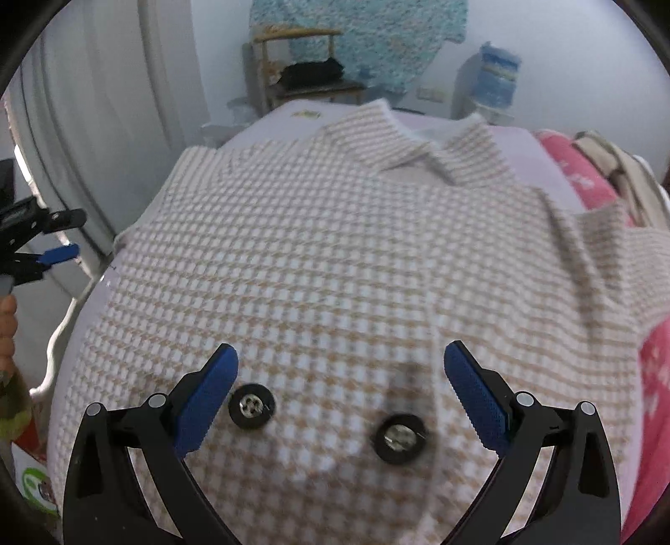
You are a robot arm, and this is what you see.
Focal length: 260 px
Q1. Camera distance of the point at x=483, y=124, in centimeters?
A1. about 25.6 centimeters

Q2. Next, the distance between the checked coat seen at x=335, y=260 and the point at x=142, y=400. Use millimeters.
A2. about 167 millimeters

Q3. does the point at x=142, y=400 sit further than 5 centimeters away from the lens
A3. yes

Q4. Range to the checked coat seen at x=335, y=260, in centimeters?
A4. about 17.8 centimeters

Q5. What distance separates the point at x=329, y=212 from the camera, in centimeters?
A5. about 21.1 centimeters

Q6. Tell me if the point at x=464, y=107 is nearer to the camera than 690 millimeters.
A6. no

